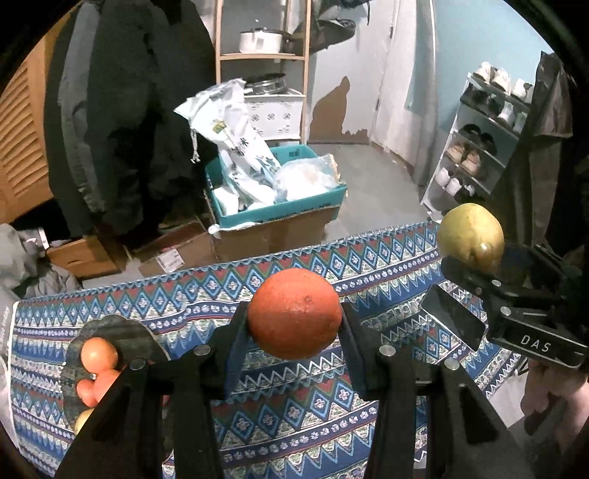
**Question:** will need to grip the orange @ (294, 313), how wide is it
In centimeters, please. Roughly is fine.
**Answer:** 5 cm

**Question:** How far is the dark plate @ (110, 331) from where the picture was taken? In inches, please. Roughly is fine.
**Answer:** 10 in

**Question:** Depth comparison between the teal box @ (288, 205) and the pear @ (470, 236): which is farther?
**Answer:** The teal box

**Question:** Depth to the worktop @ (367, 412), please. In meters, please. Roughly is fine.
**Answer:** 0.24 m

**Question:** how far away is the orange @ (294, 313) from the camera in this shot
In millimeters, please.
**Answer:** 94 mm

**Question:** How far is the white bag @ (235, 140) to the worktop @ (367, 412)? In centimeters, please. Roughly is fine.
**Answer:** 58 cm

